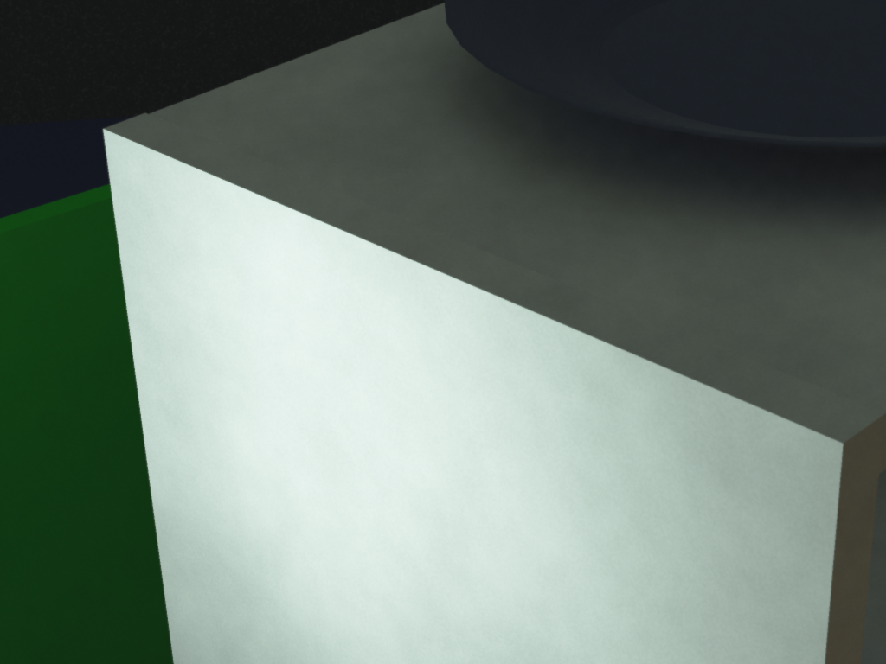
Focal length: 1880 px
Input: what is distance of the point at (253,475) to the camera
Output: 59.1 centimeters
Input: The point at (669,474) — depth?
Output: 45.4 centimeters
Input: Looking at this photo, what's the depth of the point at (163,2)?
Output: 341.4 centimeters
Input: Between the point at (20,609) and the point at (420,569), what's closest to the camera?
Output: The point at (420,569)
